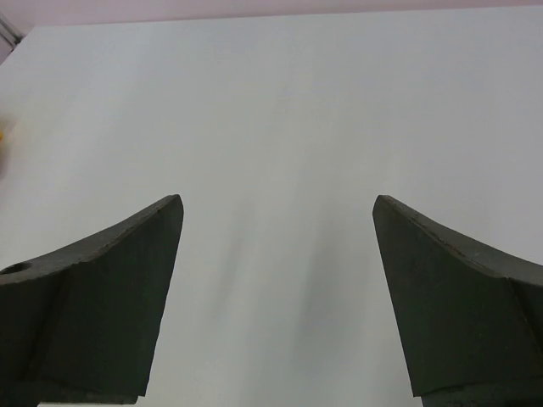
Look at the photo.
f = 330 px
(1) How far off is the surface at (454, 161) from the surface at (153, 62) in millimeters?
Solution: About 394 mm, straight-line.
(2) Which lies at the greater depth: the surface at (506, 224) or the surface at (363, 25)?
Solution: The farther one is the surface at (363, 25).
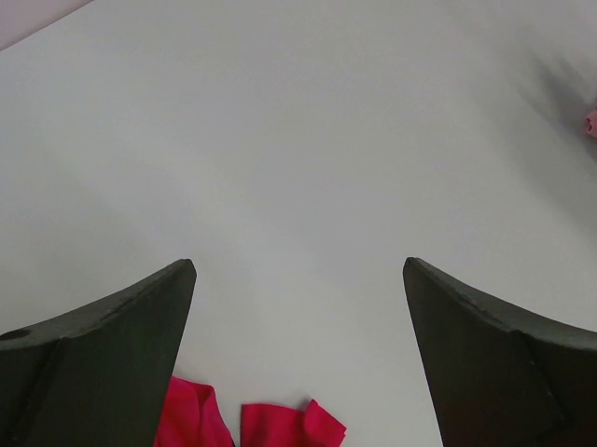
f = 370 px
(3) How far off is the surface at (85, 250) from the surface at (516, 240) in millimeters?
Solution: About 493 mm, straight-line.
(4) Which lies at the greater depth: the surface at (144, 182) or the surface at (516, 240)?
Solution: The farther one is the surface at (516, 240).
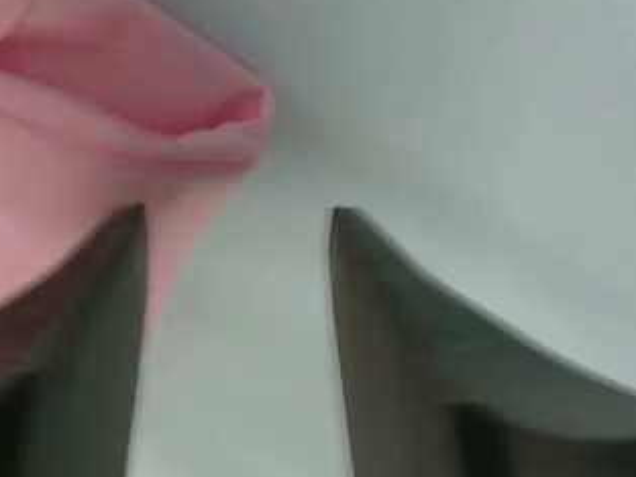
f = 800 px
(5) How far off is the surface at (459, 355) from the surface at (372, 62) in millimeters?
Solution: About 80 mm, straight-line.
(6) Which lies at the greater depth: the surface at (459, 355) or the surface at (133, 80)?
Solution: The farther one is the surface at (133, 80).
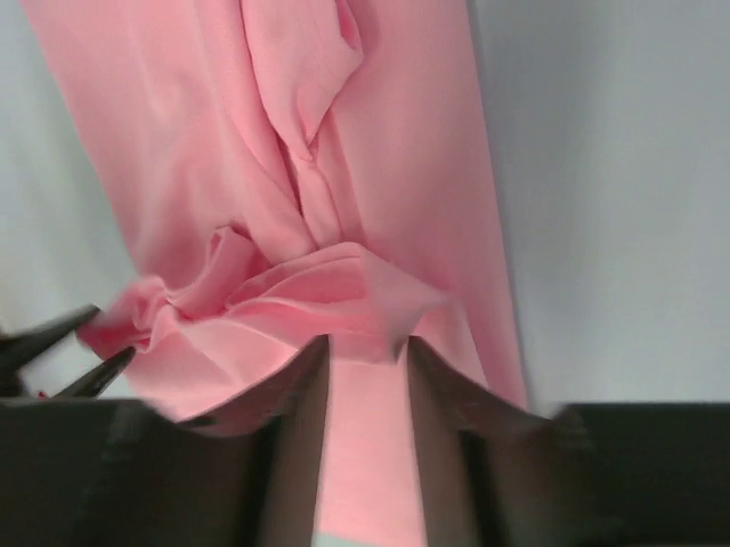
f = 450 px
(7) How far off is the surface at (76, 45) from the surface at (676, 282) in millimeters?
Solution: About 276 mm, straight-line.
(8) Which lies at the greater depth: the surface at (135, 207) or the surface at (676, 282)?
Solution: The farther one is the surface at (135, 207).
